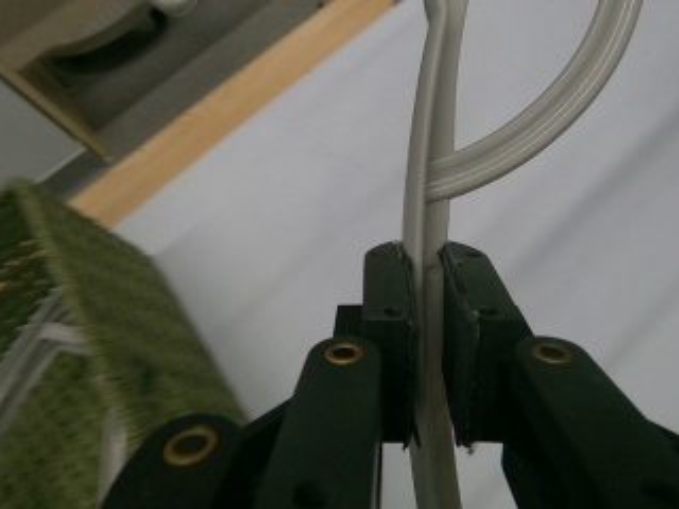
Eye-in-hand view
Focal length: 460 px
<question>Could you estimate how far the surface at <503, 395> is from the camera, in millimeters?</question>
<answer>I'd estimate 73 mm.</answer>
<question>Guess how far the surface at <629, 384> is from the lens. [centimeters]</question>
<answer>Roughly 24.5 cm from the viewpoint.</answer>
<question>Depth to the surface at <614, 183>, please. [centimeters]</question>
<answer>Roughly 29.9 cm.</answer>
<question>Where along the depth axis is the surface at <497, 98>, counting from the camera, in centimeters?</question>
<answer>The camera is 36.1 cm from the surface at <497, 98>.</answer>
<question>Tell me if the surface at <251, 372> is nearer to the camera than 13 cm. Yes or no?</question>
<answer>no</answer>
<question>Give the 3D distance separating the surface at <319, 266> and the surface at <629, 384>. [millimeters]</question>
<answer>That's roughly 212 mm.</answer>
